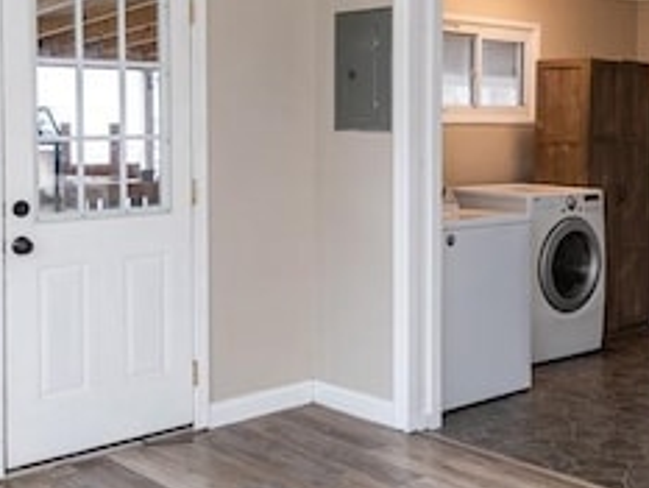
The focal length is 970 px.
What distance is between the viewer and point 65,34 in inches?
157

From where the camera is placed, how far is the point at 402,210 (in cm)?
434

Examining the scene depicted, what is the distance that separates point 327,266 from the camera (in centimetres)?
480

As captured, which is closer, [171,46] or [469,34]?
[171,46]

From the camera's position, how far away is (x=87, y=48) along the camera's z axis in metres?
4.06

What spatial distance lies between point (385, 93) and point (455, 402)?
1536 mm

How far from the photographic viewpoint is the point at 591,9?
6.63m

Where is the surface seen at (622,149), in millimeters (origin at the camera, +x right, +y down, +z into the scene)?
(1913, -607, 6026)

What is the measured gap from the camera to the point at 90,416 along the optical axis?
4222 mm

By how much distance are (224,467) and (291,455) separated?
0.93 feet

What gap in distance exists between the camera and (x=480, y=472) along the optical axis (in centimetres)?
390

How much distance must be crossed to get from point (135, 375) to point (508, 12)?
11.0ft

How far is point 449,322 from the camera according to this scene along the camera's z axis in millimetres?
4689

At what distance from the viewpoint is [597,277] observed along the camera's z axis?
5.74 meters

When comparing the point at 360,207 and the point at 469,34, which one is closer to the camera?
the point at 360,207

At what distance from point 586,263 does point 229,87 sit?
98.5 inches

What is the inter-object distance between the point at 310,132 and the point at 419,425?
1.49 m

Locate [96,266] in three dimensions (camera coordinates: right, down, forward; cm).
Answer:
(-94, 8, 417)

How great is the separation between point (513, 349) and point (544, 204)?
0.87m

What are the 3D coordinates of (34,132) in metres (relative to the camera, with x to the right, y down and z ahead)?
(-1.14, -0.45, 3.94)
